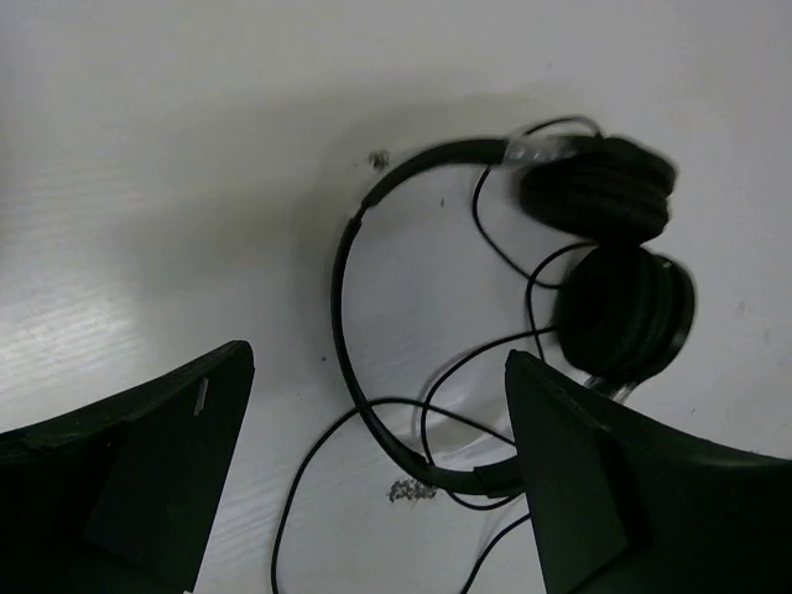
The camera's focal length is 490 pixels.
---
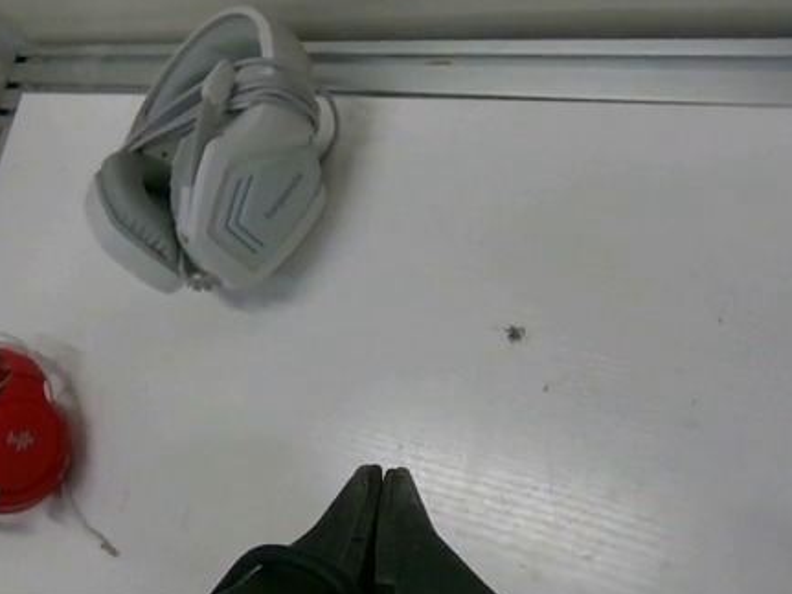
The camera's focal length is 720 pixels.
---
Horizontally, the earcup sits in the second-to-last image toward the right.
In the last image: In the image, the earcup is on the left.
